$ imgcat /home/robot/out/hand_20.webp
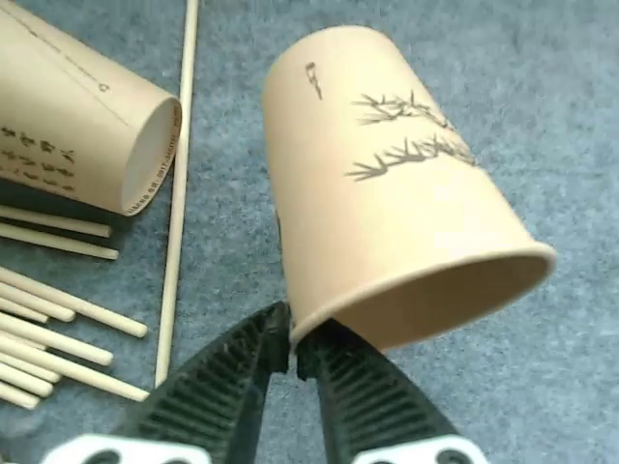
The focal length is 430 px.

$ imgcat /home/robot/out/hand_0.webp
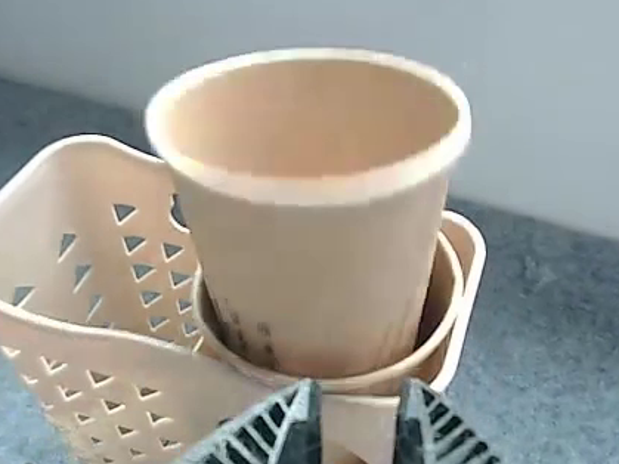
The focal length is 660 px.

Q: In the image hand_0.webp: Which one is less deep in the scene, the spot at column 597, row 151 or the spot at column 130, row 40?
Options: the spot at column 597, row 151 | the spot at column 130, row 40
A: the spot at column 597, row 151
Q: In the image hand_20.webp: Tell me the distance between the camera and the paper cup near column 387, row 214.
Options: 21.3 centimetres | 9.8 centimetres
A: 9.8 centimetres
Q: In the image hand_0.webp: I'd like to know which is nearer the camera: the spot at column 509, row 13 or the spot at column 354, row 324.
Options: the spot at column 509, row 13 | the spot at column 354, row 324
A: the spot at column 354, row 324
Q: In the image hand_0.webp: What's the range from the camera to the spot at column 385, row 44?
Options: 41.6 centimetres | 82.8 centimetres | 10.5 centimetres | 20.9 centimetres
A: 41.6 centimetres
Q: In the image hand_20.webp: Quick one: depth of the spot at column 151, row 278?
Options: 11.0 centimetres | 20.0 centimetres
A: 20.0 centimetres
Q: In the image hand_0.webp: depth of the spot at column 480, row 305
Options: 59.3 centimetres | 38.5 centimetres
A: 38.5 centimetres
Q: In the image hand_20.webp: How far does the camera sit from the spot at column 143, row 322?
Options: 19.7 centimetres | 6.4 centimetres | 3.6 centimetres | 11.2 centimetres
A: 19.7 centimetres
